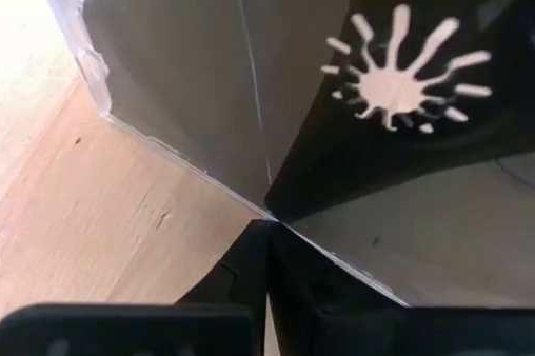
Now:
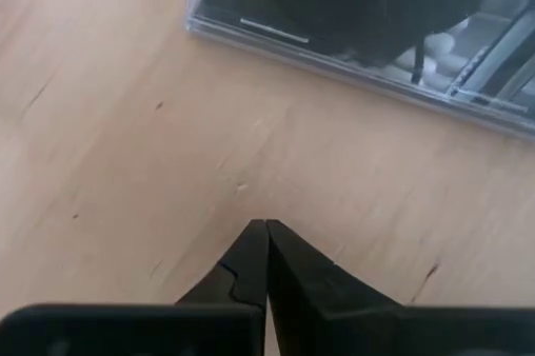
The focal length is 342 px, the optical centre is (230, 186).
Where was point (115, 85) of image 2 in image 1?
[31, 123]
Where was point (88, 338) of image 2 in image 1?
on the gripper
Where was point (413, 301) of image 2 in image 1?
hidden
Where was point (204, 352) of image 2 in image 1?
on the gripper
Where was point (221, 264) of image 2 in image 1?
on the gripper
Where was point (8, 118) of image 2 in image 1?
out of view
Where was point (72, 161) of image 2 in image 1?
out of view
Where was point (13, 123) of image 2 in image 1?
out of view
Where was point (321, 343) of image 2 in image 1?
on the gripper
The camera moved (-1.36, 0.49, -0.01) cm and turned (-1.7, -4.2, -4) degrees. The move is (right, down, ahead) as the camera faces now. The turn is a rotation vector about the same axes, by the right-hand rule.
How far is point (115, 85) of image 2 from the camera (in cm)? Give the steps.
In image 1: (31, 123)
Lens distortion: small
With the camera's turn undone = (31, 123) rotated by (1.7, 4.2, 4) degrees = (67, 103)
Shift in x = 67 - 115 = -48 px
Pixels from centre = 67 - 230 = -163 px
Depth = (focal length · move right - pixels from centre · move ahead) / shift = (342 · (-1.36) - (-163) · (-0.01)) / (-48) = (-465.12 - 1.63) / (-48) = -466.75 / (-48) = 9.7 cm
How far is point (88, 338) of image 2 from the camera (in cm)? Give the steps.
In image 1: it moves with the camera, so can't triangulate
Depth ≈ 3.4 cm
